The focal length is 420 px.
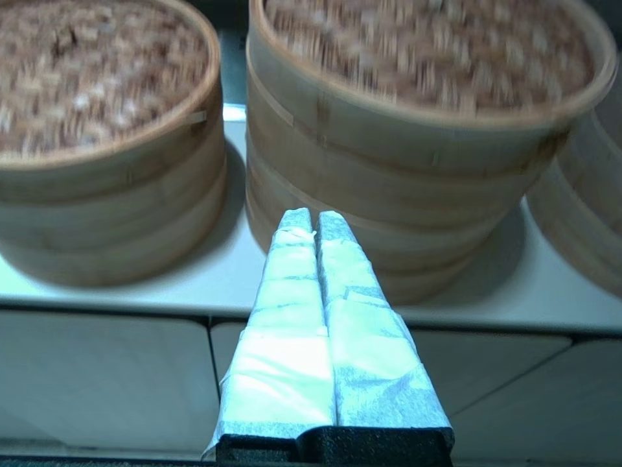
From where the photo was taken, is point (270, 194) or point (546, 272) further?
point (546, 272)

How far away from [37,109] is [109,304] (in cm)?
18.6

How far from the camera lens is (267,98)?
27.7 cm

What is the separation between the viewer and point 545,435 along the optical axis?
2.602 ft

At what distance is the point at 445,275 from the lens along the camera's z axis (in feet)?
1.31

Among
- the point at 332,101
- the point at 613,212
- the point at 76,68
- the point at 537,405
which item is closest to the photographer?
the point at 332,101

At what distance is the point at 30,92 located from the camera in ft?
0.99

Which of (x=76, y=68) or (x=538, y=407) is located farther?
(x=538, y=407)

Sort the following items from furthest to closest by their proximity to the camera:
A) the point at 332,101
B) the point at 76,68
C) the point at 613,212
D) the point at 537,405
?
the point at 537,405 > the point at 613,212 > the point at 76,68 > the point at 332,101

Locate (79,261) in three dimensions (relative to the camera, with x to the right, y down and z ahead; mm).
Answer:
(-199, 24, 347)

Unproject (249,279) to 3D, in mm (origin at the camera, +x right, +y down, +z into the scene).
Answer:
(-61, 46, 412)

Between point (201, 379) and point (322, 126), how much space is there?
415 mm

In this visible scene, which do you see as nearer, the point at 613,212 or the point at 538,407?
the point at 613,212

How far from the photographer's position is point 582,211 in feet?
1.45

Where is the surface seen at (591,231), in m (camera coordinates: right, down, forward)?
(0.279, -0.002, 0.443)

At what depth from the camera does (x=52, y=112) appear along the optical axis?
29.3 cm

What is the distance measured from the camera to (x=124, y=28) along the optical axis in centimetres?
34.9

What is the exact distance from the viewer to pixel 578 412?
0.68 metres

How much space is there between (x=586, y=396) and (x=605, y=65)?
499 millimetres

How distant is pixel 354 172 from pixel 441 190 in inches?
2.37

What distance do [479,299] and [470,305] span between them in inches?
0.45

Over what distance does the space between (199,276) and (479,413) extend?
527 mm

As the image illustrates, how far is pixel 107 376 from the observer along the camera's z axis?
0.54m
